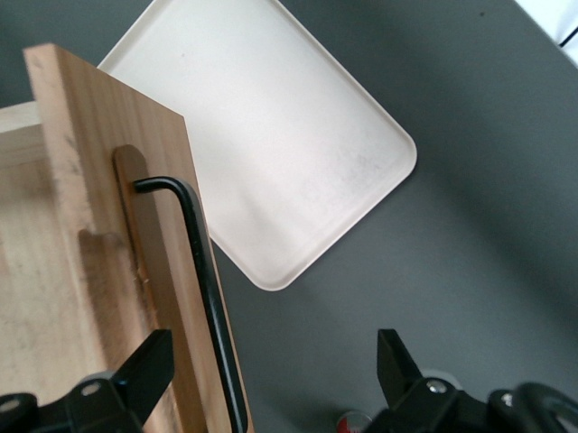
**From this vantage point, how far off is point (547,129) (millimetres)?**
It's 405 millimetres away.

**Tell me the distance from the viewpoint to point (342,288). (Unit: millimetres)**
454 millimetres, roughly.

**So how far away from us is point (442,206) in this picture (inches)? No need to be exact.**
Approximately 17 inches.

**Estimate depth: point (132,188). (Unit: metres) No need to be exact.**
Somewhere near 0.18 metres.

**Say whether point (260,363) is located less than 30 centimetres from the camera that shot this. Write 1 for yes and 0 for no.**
0

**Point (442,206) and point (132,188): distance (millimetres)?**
Approximately 365 millimetres.

